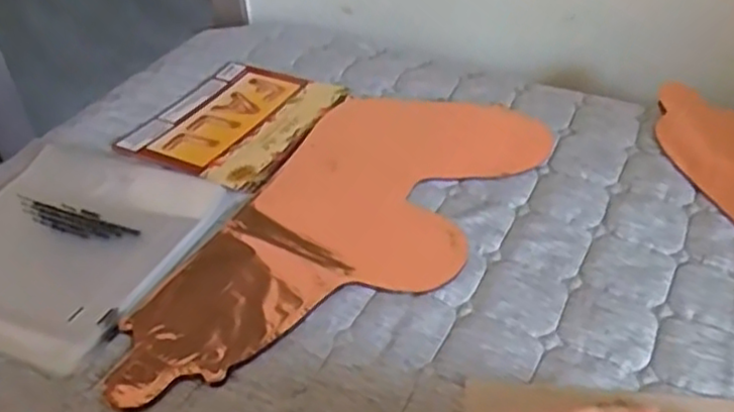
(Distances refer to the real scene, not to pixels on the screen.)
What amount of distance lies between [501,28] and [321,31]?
0.404 metres

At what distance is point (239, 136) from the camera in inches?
27.57

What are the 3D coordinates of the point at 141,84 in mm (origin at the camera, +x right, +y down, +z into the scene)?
(-255, -138, 787)

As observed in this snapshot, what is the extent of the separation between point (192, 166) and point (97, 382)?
0.244m

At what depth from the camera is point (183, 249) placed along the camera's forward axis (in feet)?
1.850

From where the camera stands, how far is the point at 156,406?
0.456m

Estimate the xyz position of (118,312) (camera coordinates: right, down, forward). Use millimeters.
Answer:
(-182, 78, 509)

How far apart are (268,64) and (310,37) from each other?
0.249ft

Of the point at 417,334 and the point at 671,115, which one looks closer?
the point at 417,334

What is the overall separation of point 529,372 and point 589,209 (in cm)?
18.2

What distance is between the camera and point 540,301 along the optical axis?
1.696 ft

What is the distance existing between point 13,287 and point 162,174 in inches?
6.75

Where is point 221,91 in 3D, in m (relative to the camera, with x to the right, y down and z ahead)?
(-0.161, -0.127, 0.769)

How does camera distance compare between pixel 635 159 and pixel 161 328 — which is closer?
pixel 161 328

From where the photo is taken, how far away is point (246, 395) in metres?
0.462

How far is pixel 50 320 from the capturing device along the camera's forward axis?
1.654 ft

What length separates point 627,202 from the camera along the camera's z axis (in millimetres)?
595

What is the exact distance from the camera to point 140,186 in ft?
2.087

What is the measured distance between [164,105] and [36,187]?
170 mm

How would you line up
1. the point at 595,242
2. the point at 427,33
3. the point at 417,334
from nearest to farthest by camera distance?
the point at 417,334
the point at 595,242
the point at 427,33

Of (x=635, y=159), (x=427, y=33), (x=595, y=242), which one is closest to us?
(x=595, y=242)

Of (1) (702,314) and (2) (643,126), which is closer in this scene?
(1) (702,314)

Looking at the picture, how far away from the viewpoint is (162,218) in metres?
0.586
